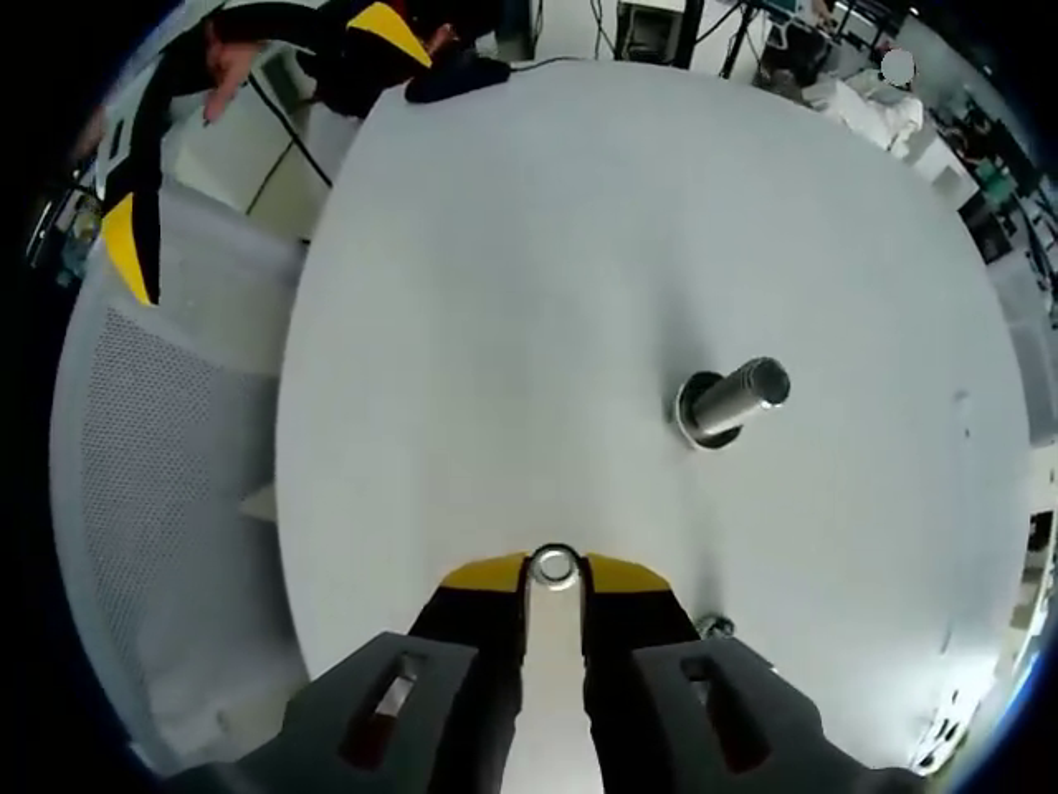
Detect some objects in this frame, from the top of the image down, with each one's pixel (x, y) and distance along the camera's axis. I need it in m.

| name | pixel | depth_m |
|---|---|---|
| silver metal bolt | [761, 384] | 0.095 |
| silver metal bolt | [556, 568] | 0.122 |

